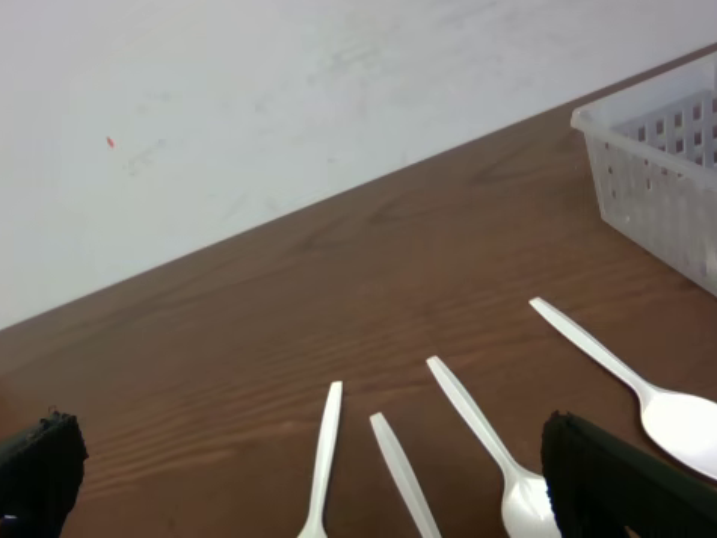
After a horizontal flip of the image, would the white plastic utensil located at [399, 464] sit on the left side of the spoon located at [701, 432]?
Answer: no
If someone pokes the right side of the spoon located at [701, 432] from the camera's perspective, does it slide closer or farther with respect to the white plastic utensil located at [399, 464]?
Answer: closer
